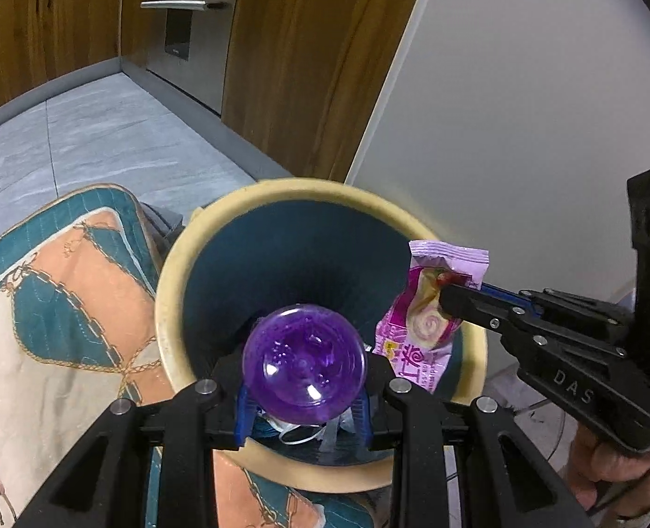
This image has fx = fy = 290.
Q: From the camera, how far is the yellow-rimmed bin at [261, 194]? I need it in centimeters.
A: approximately 24.3 centimeters
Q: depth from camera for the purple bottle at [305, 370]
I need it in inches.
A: approximately 2.8 inches
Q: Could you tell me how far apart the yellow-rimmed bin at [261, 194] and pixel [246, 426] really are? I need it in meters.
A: approximately 0.206 meters
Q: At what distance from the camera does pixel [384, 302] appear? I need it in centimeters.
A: approximately 33.0 centimeters
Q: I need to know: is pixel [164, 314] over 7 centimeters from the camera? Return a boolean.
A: true
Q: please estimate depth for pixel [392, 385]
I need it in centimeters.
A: approximately 7.8 centimeters
